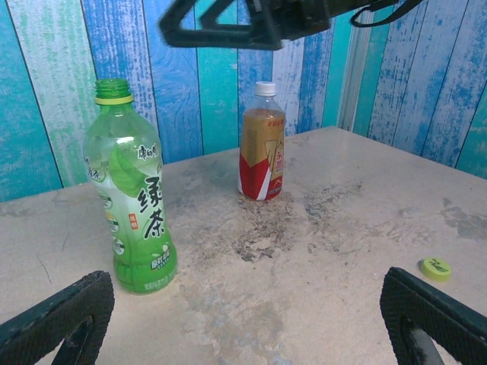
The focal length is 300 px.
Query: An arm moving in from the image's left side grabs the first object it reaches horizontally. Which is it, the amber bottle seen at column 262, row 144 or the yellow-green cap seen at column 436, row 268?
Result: the amber bottle
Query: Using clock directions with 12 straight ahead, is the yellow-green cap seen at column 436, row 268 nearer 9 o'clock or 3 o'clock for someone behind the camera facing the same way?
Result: 3 o'clock
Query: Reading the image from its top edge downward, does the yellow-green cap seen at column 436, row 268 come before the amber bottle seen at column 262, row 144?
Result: no
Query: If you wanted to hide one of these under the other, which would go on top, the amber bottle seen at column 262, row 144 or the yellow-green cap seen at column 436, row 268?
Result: the amber bottle
